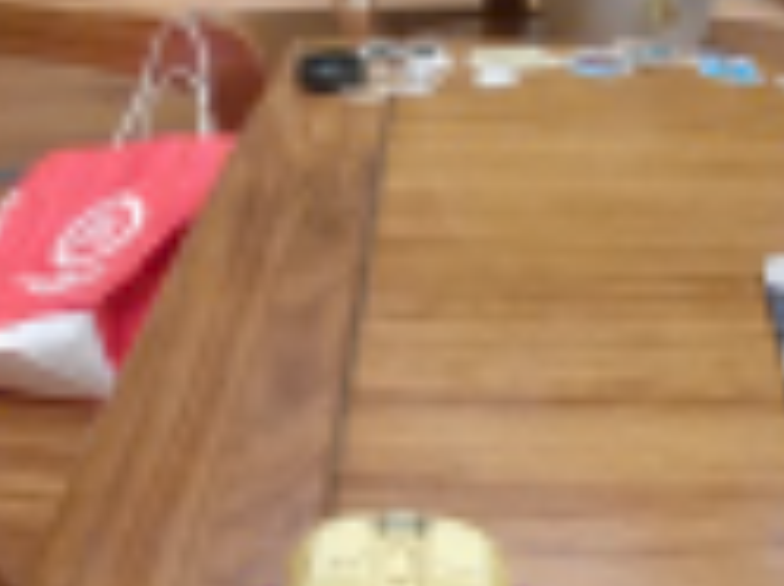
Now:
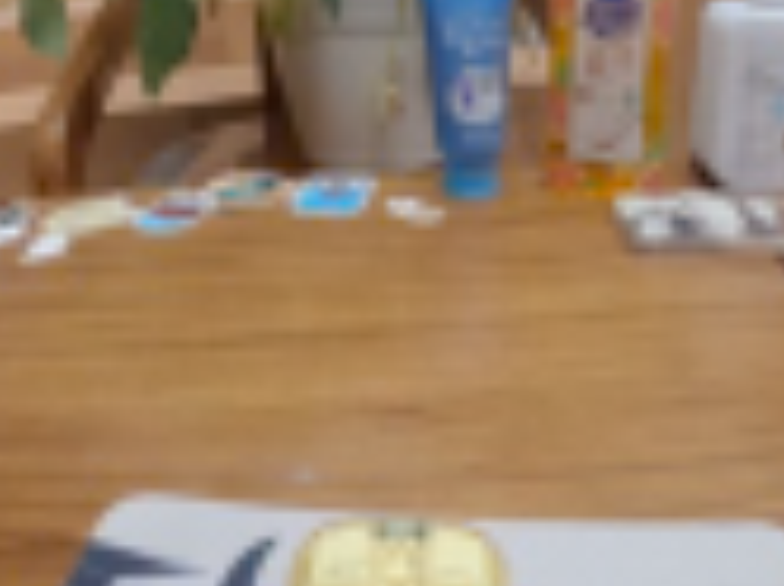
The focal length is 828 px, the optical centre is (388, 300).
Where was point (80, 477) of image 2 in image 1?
[705, 244]
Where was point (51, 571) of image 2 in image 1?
[742, 308]
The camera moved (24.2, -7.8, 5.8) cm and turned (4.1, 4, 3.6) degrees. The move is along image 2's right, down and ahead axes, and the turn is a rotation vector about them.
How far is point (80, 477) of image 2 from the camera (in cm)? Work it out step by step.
Same point in image 1: (705, 244)
Lens distortion: too large to triangulate
Estimated depth ≈ 31.1 cm
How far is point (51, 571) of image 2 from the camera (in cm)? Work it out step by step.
Same point in image 1: (742, 308)
Lens distortion: too large to triangulate
Estimated depth ≈ 26.7 cm
